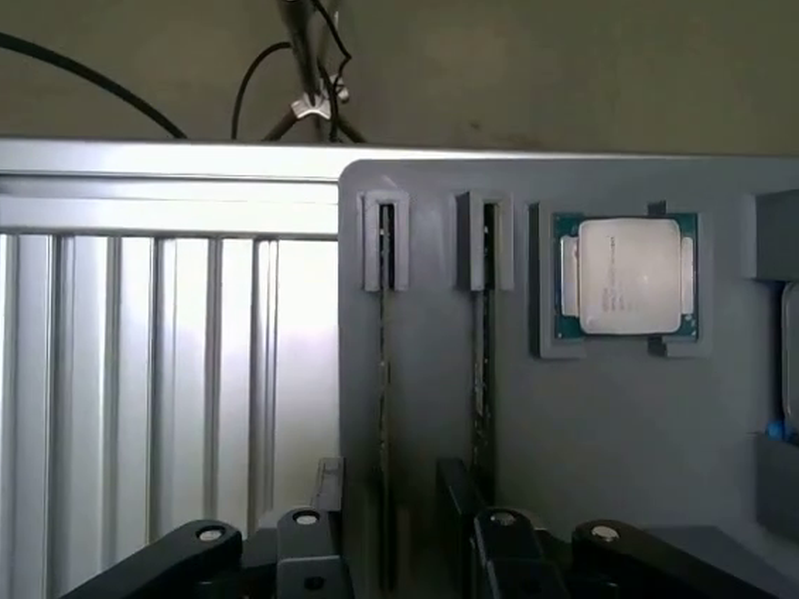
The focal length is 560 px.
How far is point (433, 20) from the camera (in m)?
1.06
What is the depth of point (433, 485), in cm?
21.2
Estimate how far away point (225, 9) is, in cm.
106.4
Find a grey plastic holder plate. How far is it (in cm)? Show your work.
Location: (614, 430)
Endpoints: (341, 376), (775, 376)
Apparent size = 775 − 341 = 434 px
True size ≈ 16.9 cm
Depth = focal length × true size ÷ apparent size = 560 × 16.9 ÷ 434 = 21.8 cm
